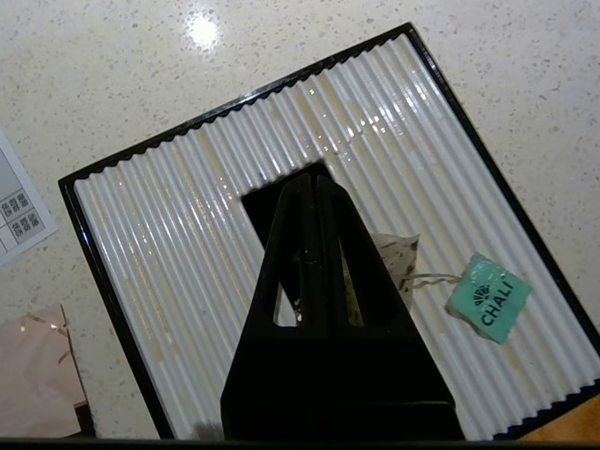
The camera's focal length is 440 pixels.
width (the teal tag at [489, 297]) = 2.0 cm
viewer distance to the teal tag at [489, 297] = 13.1 cm
